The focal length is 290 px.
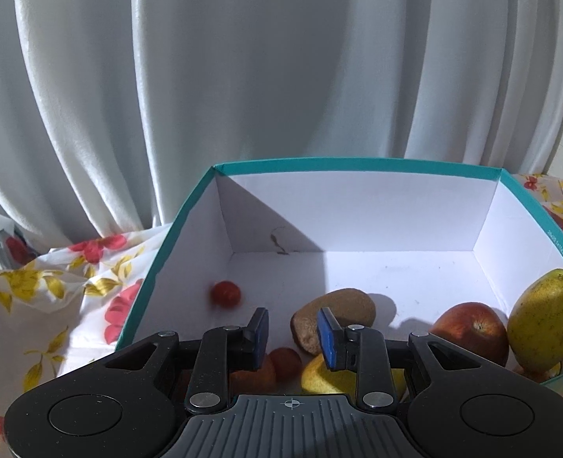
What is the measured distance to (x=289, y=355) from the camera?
0.200 meters

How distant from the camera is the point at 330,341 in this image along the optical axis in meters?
0.104

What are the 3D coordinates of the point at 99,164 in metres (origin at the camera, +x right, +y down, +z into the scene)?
(-0.203, -0.074, 0.277)

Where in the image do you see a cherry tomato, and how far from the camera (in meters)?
[225,293], 0.256 meters

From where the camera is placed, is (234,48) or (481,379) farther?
(234,48)

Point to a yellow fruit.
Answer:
(322, 375)

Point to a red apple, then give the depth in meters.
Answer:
[472,332], 0.158 meters

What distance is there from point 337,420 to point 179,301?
0.156 m

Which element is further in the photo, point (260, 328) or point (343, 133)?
point (343, 133)

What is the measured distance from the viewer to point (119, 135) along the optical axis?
0.283 metres

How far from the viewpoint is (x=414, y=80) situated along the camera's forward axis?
32.2 cm

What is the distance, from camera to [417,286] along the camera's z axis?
0.261m

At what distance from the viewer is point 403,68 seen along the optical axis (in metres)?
0.308

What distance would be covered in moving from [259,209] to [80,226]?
0.894 feet

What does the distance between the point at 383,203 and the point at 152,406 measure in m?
0.253

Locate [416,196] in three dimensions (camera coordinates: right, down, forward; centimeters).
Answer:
(12.6, -3.2, 25.4)

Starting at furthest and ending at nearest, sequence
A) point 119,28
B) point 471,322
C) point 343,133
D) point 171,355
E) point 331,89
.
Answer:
point 343,133, point 331,89, point 119,28, point 471,322, point 171,355

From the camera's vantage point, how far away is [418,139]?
1.225 feet

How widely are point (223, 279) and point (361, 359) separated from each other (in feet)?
0.740

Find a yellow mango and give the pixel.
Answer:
(543, 320)

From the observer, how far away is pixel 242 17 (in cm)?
23.8

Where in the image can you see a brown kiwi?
(348, 304)

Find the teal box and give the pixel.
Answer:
(373, 166)
